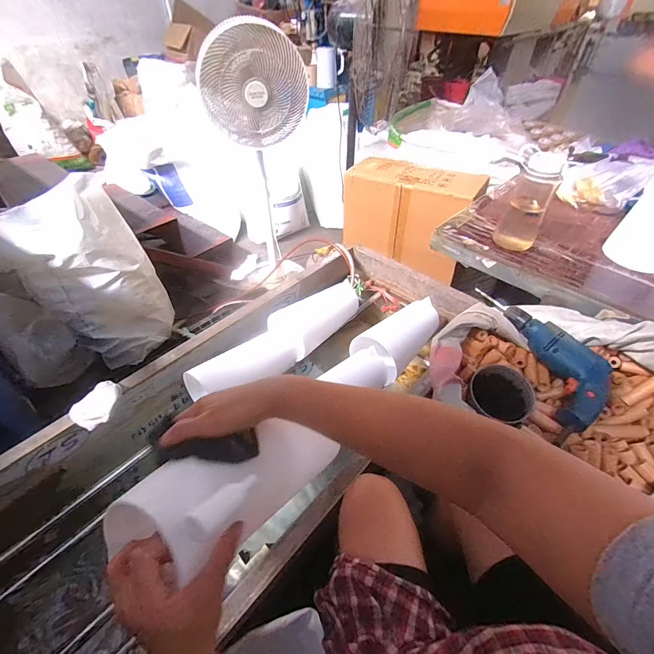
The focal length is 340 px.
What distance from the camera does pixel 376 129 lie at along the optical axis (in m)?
1.407

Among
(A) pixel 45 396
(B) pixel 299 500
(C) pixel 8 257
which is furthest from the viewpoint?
(A) pixel 45 396

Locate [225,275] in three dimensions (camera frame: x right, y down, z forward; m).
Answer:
(-0.497, -0.249, 1.657)

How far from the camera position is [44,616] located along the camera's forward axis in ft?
1.779

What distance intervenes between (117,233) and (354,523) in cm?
107.1

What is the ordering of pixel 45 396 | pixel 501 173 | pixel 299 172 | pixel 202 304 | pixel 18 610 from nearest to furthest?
pixel 18 610 → pixel 45 396 → pixel 501 173 → pixel 202 304 → pixel 299 172

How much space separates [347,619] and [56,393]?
1102mm

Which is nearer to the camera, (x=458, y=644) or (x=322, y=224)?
(x=458, y=644)

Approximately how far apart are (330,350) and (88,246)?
2.527 ft

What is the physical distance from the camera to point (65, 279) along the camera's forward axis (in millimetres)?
969

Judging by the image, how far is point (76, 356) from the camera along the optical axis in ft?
3.726

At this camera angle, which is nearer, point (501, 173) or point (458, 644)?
point (458, 644)

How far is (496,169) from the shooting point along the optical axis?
1249 millimetres

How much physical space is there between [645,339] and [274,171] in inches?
73.45

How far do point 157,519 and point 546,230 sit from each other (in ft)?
3.652

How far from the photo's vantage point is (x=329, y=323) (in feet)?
2.812

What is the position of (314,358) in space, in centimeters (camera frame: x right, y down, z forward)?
(-3.9, 10.0, 108.7)

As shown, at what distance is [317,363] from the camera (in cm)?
108.8

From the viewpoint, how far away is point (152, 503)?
27.5 centimetres

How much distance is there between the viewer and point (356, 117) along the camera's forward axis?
1378 millimetres

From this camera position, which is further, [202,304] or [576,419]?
[202,304]

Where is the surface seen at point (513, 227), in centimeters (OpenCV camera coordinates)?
(48.1, -25.7, 87.7)

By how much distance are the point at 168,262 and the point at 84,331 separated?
24.53 inches
